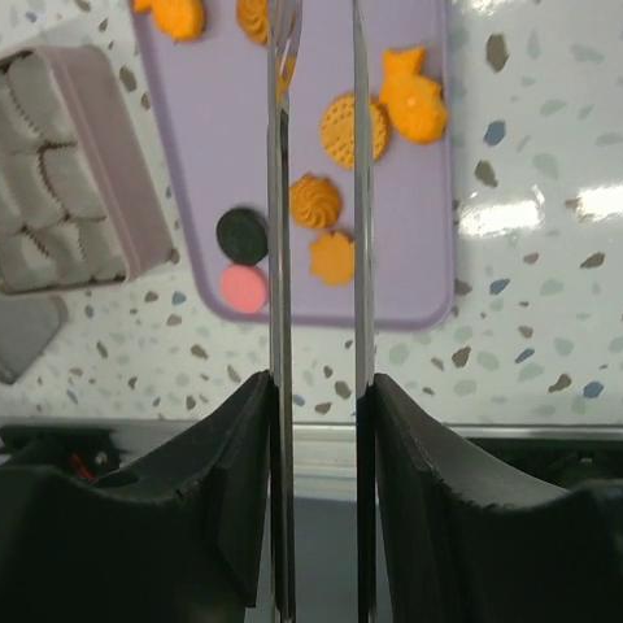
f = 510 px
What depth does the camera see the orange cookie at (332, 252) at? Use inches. approximately 14.9 inches
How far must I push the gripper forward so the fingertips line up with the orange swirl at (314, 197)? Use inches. approximately 8.7 inches
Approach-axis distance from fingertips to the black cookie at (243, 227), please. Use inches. approximately 9.0 inches
